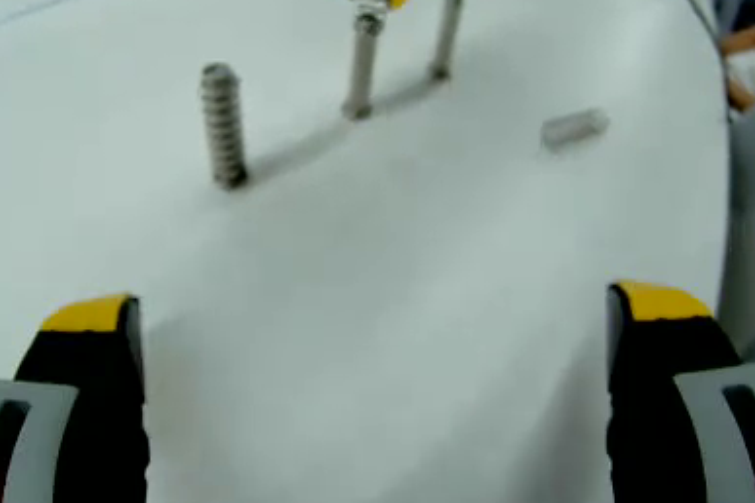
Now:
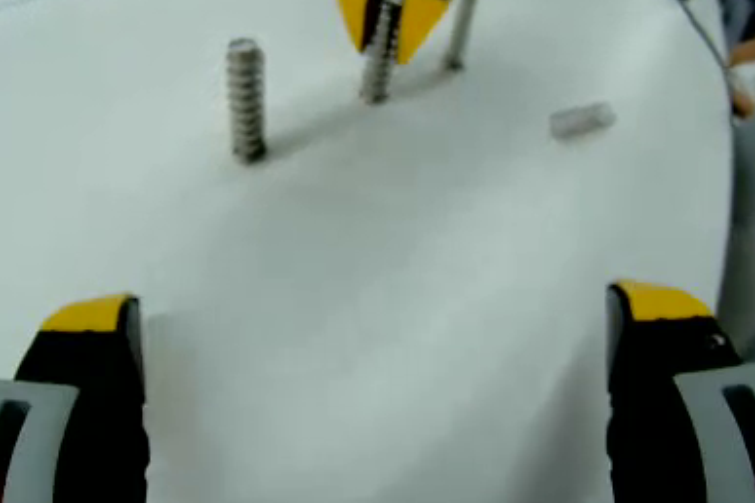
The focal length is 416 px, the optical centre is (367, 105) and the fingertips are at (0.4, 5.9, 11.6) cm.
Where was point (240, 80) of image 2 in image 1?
[216, 107]
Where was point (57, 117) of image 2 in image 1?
[43, 142]
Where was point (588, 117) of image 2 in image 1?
[582, 124]
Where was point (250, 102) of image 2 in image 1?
[227, 128]
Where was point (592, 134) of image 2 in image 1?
[586, 141]
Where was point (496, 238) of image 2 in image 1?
[488, 256]
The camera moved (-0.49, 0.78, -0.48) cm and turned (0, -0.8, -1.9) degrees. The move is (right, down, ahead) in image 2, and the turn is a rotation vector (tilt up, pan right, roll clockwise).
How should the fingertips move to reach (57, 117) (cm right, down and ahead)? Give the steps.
Same point in image 1: (43, 142)
Lens distortion: too large to triangulate
Depth: about 18.8 cm
Right of the camera: about -17.6 cm
Down from the camera: about 0.7 cm
From the fingertips = (right, down, depth) - fingertips = (-17.6, 0.7, 18.8) - (0.4, 5.9, 11.6) = (-18.0, -5.2, 7.2) cm
Between the fingers? no
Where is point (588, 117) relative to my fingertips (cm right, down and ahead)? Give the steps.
Same point in image 1: (582, 124)
Lens distortion: too large to triangulate
Depth: about 23.5 cm
Right of the camera: about 13.9 cm
Down from the camera: about 0.8 cm
From the fingertips = (right, down, depth) - fingertips = (13.9, 0.8, 23.5) - (0.4, 5.9, 11.6) = (13.5, -5.1, 11.9) cm
Between the fingers? no
